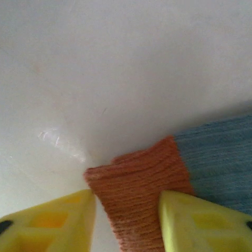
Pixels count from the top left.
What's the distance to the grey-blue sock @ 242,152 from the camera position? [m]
Approx. 0.080 m.
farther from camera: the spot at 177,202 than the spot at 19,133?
No.
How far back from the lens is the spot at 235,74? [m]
Approx. 0.074 m.
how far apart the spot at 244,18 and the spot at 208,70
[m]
Approx. 0.020 m.
